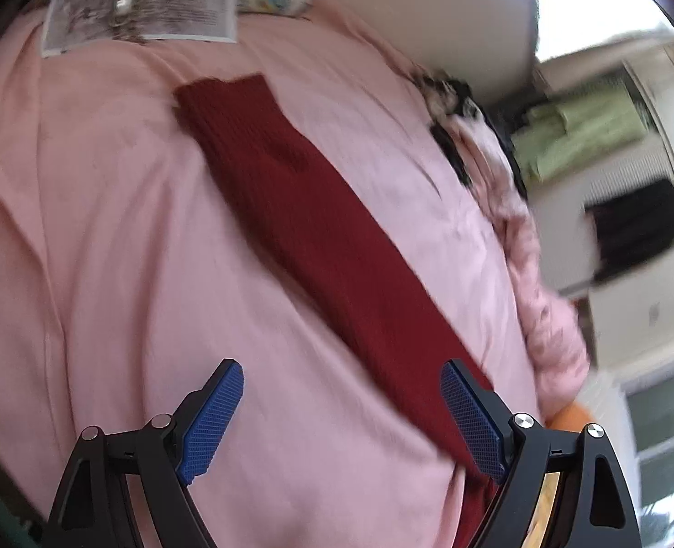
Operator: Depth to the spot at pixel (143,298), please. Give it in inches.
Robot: Estimated at 4.2 inches.
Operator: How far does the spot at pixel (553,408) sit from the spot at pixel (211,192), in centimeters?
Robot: About 126.7 centimeters apart.
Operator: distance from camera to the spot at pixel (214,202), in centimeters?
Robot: It's about 15.0 centimeters away.
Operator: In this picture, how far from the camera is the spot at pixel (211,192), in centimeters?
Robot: Roughly 15.0 centimeters from the viewpoint.
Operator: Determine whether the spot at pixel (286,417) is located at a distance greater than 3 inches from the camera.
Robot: Yes
